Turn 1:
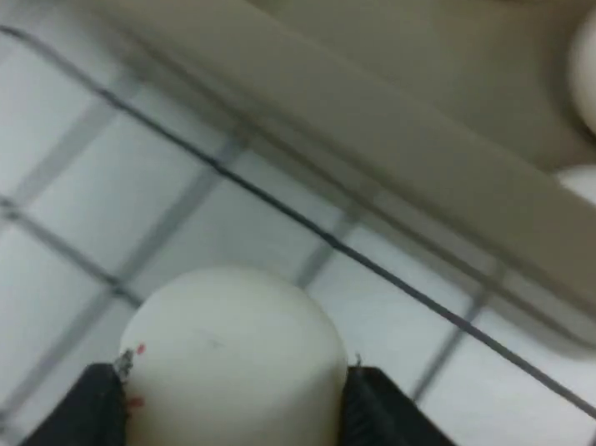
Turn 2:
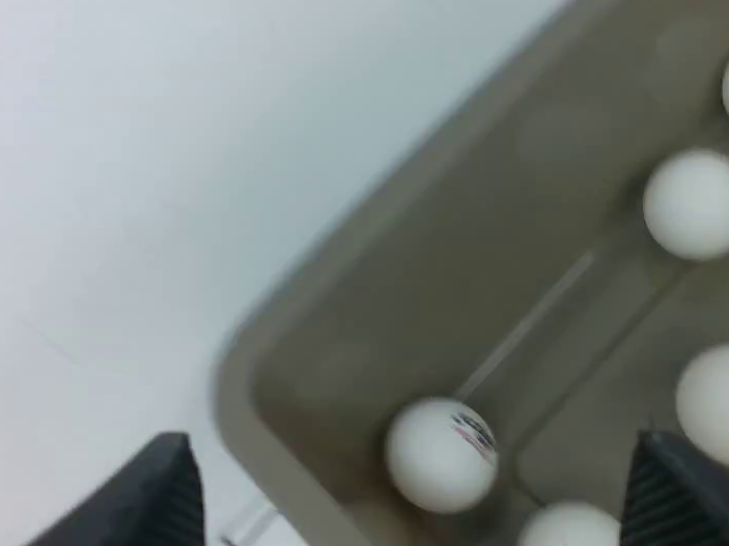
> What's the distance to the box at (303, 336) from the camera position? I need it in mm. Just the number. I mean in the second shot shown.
310
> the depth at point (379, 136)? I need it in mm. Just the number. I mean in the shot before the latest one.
113
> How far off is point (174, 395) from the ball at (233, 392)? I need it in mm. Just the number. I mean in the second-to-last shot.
9
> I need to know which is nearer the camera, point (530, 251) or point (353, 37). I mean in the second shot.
point (353, 37)
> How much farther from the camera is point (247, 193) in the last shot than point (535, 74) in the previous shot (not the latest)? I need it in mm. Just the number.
63
